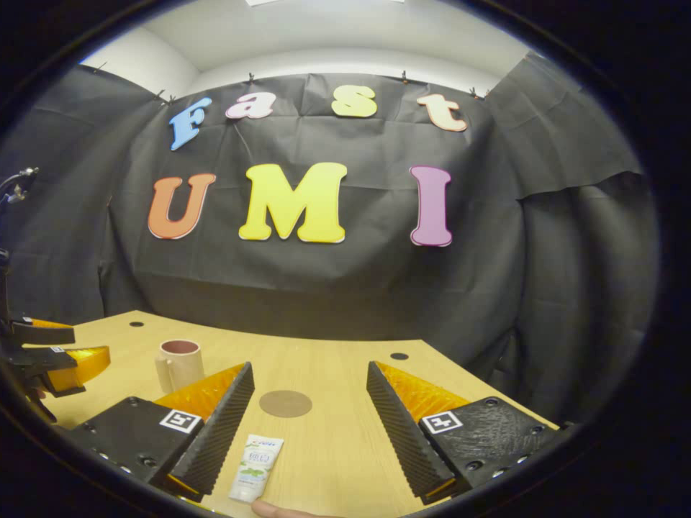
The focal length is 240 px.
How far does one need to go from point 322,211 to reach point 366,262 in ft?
0.75

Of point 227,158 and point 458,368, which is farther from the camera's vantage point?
point 227,158

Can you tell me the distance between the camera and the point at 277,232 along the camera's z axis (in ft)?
2.38

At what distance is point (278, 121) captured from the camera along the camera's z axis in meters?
0.76

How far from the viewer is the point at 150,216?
27.38 inches

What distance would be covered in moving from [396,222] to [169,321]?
88.6 centimetres

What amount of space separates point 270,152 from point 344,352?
2.666ft

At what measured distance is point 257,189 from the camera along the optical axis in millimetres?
731

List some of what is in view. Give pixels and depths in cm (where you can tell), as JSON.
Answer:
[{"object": "coaster", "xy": [285, 403], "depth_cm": 33.1}, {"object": "white toothpaste tube", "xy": [256, 468]}, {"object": "cup", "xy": [179, 365], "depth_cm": 26.7}]

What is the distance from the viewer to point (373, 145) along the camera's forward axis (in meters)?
0.75

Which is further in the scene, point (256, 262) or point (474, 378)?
point (256, 262)

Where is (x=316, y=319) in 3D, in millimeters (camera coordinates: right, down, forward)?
(-91, 219, 718)

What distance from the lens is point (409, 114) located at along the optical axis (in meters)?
0.77

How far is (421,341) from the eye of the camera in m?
0.72

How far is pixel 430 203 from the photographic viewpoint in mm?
685

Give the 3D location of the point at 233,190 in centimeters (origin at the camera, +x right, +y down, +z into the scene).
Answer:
(-39.6, -28.7, 73.0)

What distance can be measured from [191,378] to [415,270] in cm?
67.4

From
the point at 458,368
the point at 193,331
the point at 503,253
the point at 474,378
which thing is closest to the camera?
the point at 474,378
